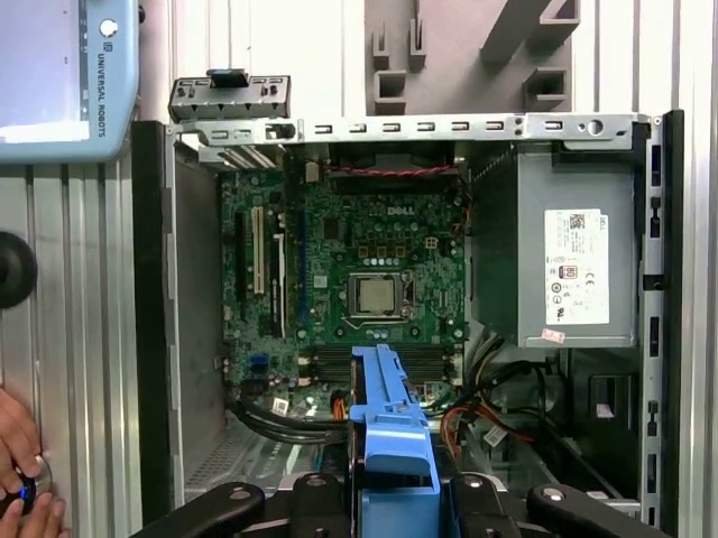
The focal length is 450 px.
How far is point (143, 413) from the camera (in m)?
0.297
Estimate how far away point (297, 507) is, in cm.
9.6
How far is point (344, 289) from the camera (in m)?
0.445
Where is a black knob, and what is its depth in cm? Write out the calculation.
Location: (18, 263)
Edges: (19, 238), (19, 303)
Apparent size = 303 - 238 = 65 px
Physical size: about 7.0 cm
Distance = focal length * physical size / apparent size = 450 * 7.0 / 65 = 48.5 cm
